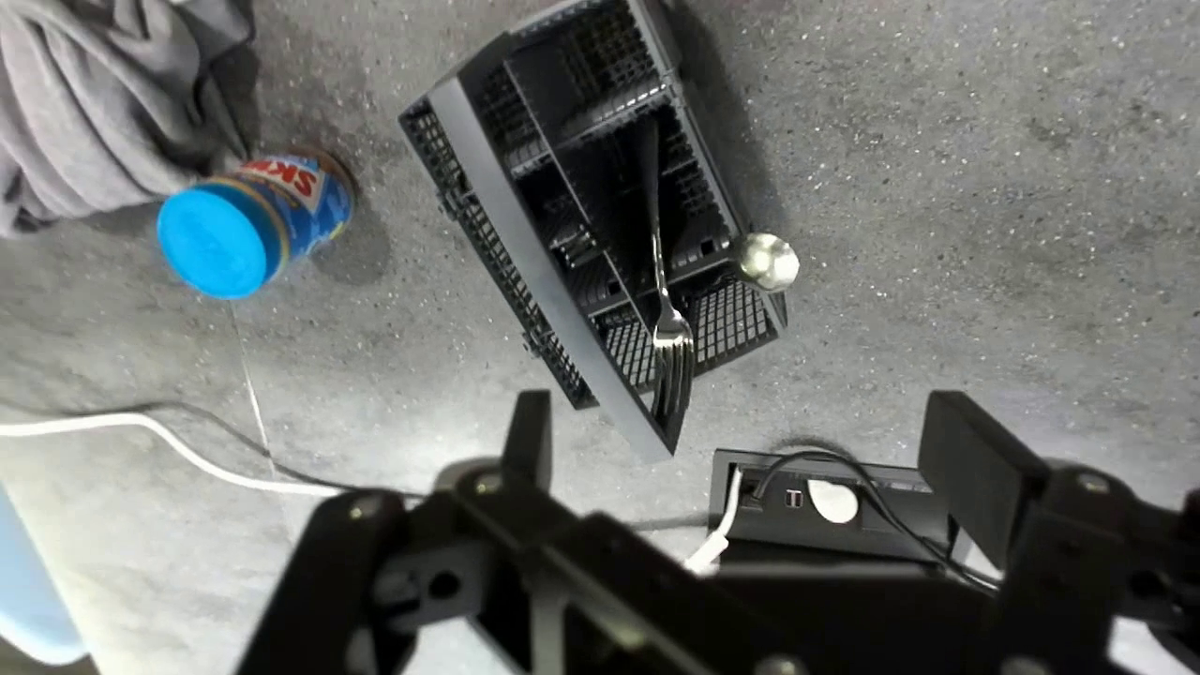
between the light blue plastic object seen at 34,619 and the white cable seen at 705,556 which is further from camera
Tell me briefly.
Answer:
The light blue plastic object.
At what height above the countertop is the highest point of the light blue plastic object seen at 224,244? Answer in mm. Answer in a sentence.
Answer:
Its top is 137 millimetres up.
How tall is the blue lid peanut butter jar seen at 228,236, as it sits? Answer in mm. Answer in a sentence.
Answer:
It's 137 millimetres tall.
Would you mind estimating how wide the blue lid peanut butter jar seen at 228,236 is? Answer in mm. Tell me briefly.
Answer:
About 68 millimetres.
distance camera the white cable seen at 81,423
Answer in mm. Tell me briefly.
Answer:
Roughly 721 millimetres.
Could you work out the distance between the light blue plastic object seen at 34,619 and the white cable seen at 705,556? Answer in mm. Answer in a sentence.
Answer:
I'd say 864 millimetres.
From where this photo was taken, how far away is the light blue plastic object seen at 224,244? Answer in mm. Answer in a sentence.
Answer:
It's roughly 427 millimetres from the lens.
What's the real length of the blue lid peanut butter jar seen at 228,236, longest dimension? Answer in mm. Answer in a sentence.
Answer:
It comes to about 139 millimetres.
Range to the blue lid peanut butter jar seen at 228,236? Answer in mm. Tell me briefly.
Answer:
425 millimetres.
